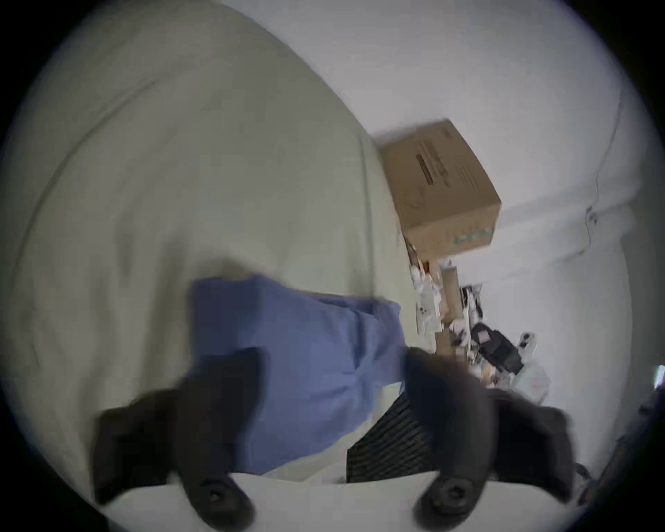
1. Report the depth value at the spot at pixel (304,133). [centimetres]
The depth is 33.5 centimetres.
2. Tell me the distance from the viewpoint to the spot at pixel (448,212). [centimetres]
Roughly 76.2 centimetres from the viewpoint.
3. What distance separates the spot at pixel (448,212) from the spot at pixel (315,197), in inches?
The distance is about 28.5 inches.
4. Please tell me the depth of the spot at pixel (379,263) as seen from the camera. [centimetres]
47.7 centimetres from the camera.
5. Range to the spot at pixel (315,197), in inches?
The camera is 12.0 inches from the spot at pixel (315,197).
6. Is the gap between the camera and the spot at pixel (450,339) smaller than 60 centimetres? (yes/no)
No.
